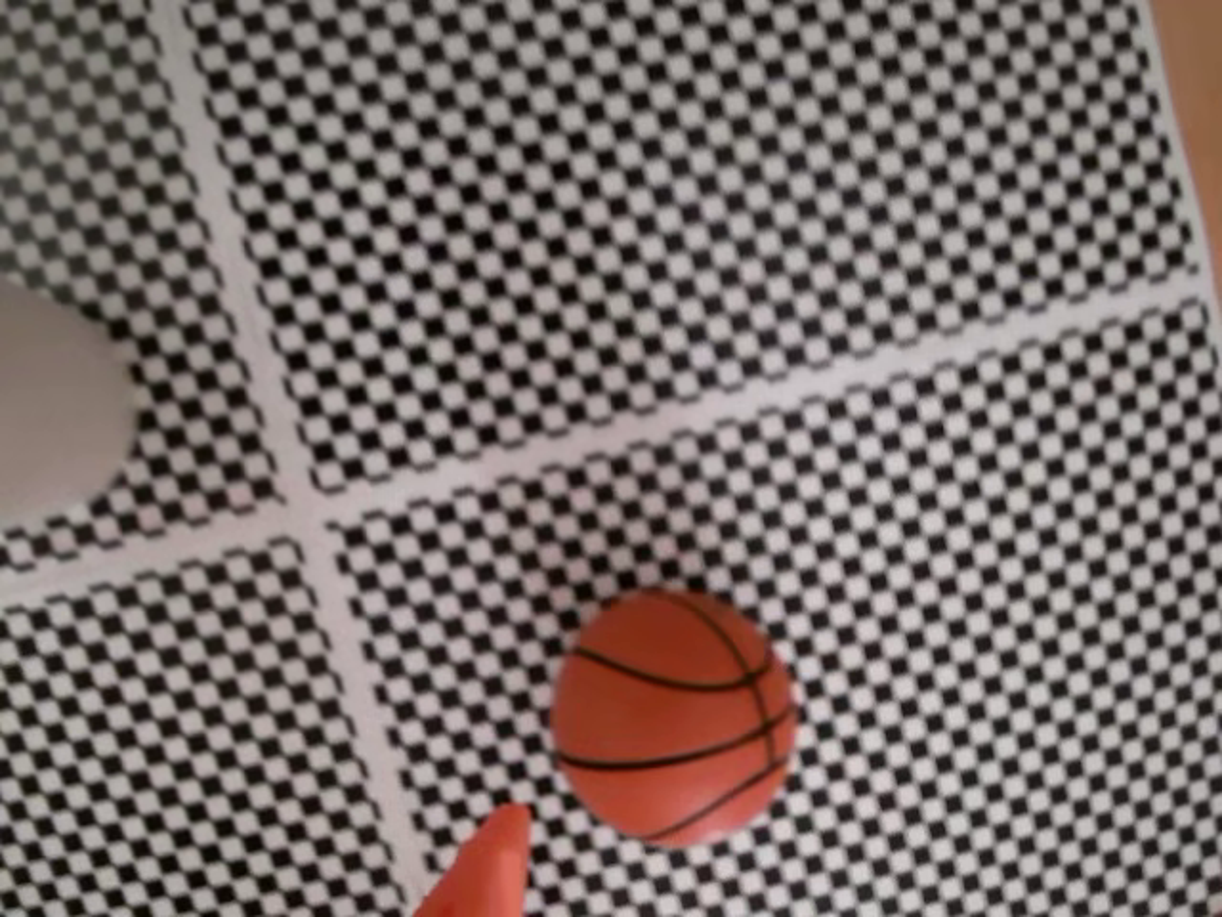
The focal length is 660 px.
Operator: Could you tell me the width of the basketball at column 673, row 711?
Robot: around 5.8 centimeters
Operator: depth of the basketball at column 673, row 711
Robot: around 15.7 centimeters
